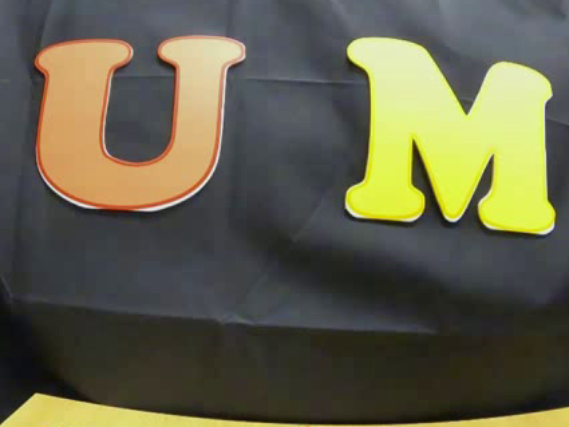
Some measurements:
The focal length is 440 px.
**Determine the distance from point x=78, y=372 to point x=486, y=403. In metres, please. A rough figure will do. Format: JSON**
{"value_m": 0.65}

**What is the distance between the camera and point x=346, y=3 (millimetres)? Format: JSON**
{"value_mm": 565}

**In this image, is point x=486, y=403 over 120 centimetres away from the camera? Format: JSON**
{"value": false}

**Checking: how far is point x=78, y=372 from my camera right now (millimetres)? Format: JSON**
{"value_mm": 521}

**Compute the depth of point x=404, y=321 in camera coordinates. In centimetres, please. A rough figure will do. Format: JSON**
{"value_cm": 55}

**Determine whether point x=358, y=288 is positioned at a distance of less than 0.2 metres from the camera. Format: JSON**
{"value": false}

